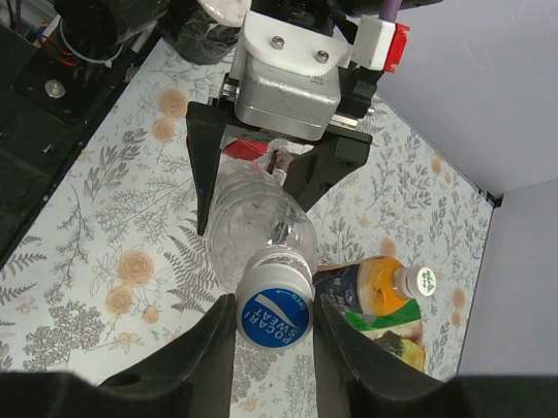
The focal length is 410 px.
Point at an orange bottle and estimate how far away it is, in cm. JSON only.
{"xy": [372, 286], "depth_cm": 42.0}
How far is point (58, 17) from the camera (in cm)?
45.5
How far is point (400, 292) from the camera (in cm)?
40.5
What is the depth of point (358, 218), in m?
0.656
